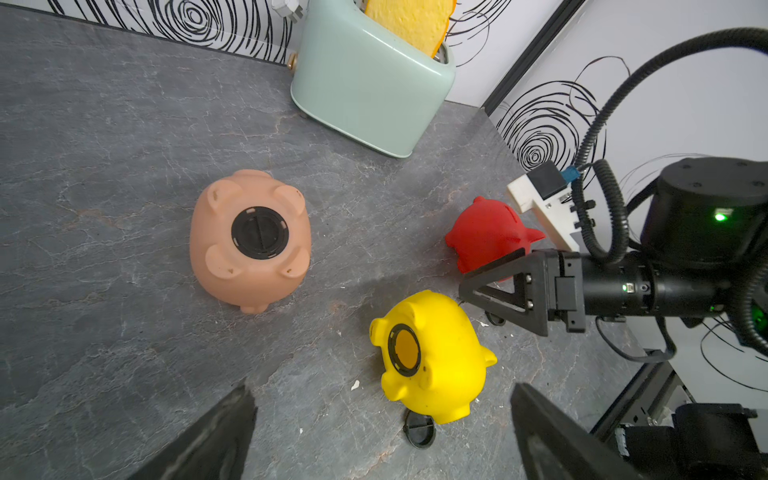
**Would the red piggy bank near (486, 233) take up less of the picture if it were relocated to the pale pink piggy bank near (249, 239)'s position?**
no

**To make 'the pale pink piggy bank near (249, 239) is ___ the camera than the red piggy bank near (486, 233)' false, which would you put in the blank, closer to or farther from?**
farther from

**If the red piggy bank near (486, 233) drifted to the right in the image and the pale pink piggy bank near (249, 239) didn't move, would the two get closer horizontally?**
no

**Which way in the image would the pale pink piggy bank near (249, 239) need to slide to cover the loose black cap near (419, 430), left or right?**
right

